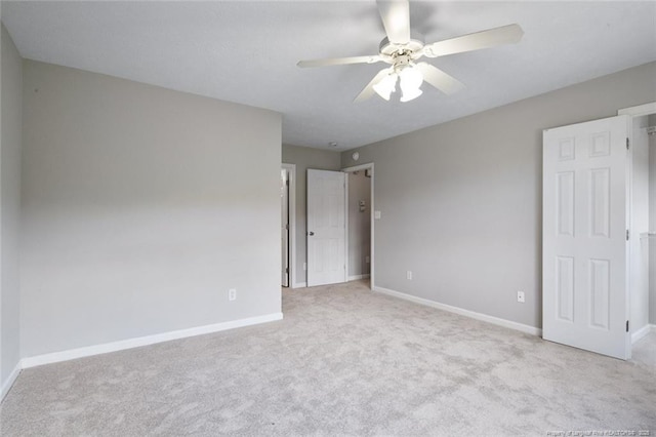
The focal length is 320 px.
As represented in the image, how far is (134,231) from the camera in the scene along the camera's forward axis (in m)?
2.92

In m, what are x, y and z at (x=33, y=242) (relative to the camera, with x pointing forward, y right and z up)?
(2.52, -2.33, -0.19)

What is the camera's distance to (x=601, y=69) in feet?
8.64

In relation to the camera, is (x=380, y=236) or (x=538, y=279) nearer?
(x=538, y=279)

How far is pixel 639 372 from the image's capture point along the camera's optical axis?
2406 millimetres

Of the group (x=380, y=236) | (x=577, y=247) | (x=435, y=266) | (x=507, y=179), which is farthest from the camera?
(x=380, y=236)

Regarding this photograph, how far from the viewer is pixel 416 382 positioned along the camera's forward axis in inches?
89.6

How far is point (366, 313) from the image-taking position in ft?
12.9

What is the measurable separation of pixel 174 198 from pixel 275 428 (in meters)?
2.27

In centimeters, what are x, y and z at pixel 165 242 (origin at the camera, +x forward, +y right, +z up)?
(307, -156, -23)

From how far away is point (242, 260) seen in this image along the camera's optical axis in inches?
138

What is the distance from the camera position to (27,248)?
2496 millimetres

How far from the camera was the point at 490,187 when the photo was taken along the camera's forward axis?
142 inches

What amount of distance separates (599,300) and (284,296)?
364 cm

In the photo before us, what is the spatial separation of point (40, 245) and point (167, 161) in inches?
47.2

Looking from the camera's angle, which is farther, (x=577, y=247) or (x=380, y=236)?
(x=380, y=236)

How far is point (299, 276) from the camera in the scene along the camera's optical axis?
17.7 feet

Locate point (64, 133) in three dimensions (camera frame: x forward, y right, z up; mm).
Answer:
(2641, -2184, 700)

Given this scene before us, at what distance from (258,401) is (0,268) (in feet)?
6.13

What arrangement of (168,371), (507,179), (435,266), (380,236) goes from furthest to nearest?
(380,236) → (435,266) → (507,179) → (168,371)

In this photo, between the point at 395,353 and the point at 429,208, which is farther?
the point at 429,208

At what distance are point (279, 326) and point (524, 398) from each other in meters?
2.28

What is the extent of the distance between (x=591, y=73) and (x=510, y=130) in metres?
0.82
